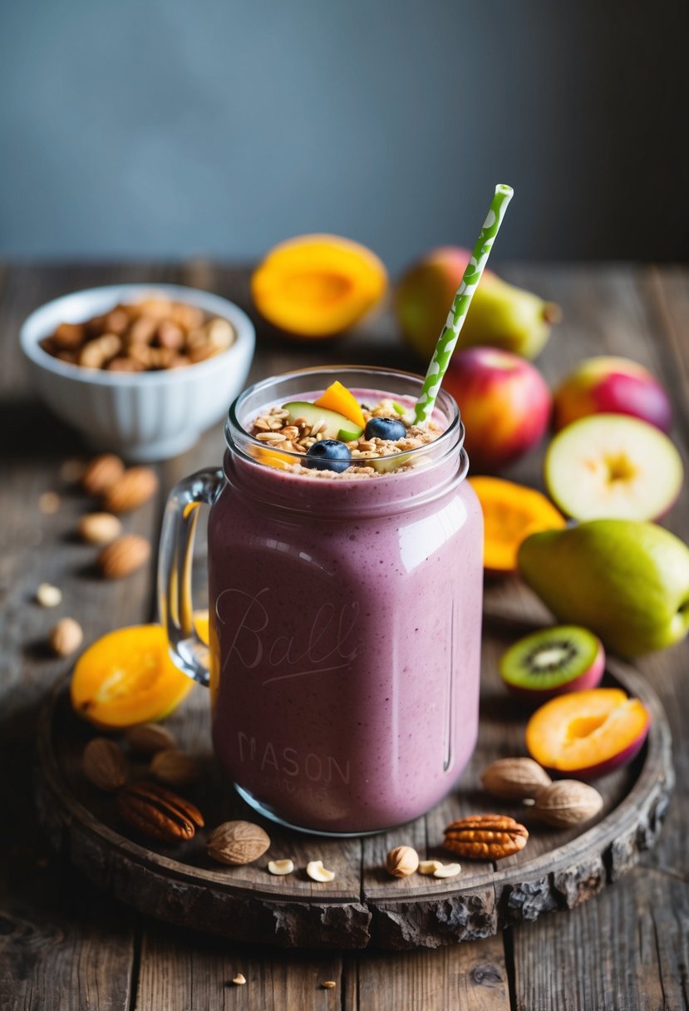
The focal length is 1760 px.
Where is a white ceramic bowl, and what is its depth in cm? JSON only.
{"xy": [139, 396], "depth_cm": 85.9}
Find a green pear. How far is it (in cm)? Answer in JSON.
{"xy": [484, 313], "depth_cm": 95.3}
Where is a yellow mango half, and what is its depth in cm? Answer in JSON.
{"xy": [317, 285], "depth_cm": 101.9}
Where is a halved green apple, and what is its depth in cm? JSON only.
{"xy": [612, 469], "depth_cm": 83.8}
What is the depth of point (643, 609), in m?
0.730
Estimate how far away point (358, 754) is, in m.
0.635
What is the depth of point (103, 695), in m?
0.700
